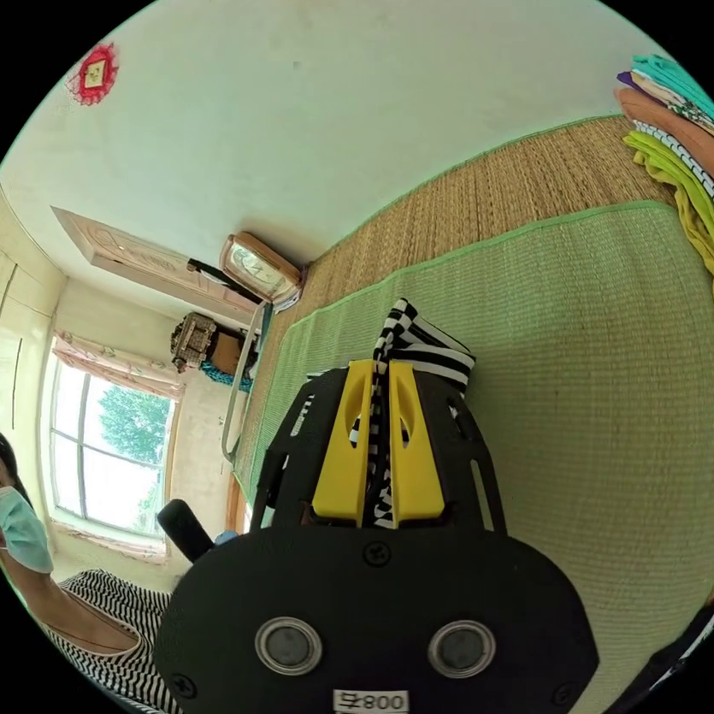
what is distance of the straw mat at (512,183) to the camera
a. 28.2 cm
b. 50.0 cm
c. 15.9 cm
a. 28.2 cm
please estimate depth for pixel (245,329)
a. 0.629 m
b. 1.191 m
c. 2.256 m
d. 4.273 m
c. 2.256 m
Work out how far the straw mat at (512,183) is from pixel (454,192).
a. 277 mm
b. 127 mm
b. 127 mm
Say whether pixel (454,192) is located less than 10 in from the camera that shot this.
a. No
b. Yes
a. No
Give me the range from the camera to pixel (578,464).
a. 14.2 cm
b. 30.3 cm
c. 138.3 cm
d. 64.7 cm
a. 14.2 cm
